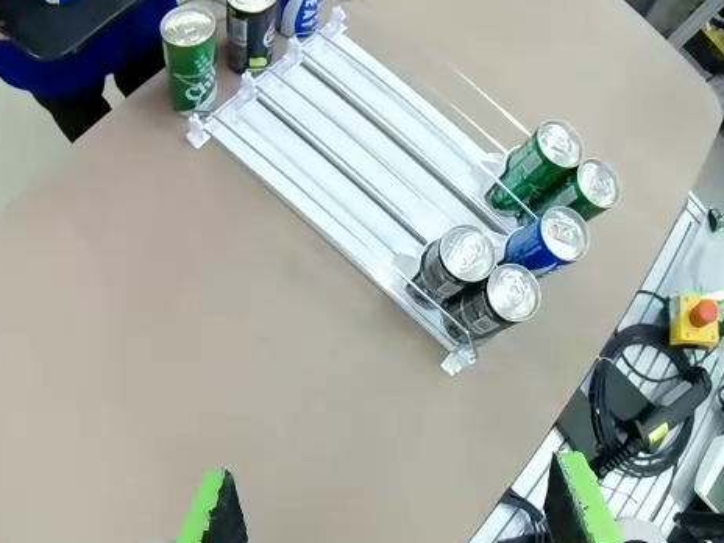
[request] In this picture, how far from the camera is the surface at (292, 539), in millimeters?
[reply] Roughly 495 mm.
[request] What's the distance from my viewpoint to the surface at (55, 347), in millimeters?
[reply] 494 mm, roughly.
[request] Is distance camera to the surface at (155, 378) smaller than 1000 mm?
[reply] Yes
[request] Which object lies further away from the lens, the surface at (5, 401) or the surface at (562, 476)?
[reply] My answer is the surface at (5, 401).
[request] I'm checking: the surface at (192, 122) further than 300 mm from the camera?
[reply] Yes
